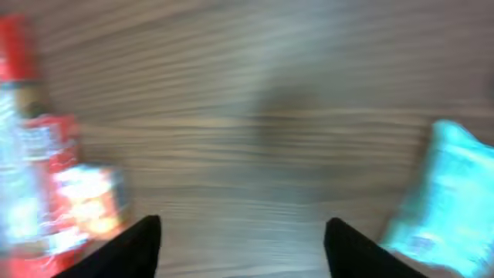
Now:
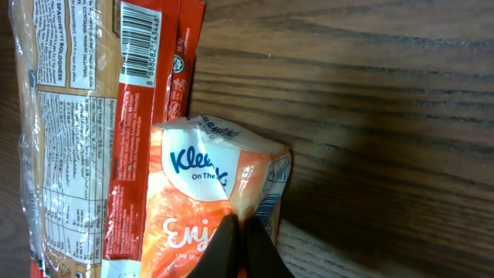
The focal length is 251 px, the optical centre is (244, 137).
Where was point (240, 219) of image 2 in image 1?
moved
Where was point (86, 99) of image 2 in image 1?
out of view
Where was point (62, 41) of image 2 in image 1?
out of view
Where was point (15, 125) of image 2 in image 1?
out of view
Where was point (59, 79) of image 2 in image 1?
out of view
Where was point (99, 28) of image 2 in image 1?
out of view
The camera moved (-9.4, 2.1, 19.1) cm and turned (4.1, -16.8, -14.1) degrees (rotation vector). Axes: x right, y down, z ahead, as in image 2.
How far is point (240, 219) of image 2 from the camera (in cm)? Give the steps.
In image 1: it moved, so can't triangulate
Estimated depth ~ 8.6 cm
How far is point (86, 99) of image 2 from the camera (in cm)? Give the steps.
In image 1: out of view, so can't triangulate
Estimated depth ~ 10.7 cm
